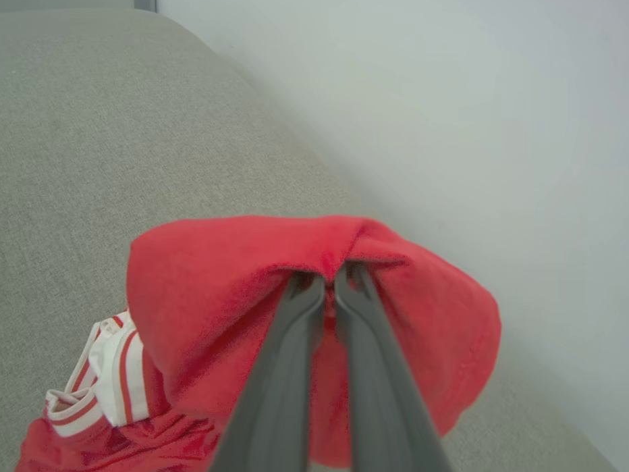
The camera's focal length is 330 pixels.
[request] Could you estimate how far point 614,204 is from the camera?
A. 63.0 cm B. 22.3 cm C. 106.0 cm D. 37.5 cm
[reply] D.
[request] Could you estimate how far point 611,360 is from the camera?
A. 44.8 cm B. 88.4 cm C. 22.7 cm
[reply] A.
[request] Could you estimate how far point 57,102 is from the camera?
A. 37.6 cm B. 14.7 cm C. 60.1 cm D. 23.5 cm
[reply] A.
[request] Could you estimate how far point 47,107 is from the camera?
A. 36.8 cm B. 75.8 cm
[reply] A.
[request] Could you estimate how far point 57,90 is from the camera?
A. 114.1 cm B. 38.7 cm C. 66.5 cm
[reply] B.
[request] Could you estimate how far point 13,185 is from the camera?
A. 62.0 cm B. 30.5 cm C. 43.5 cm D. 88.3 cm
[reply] B.
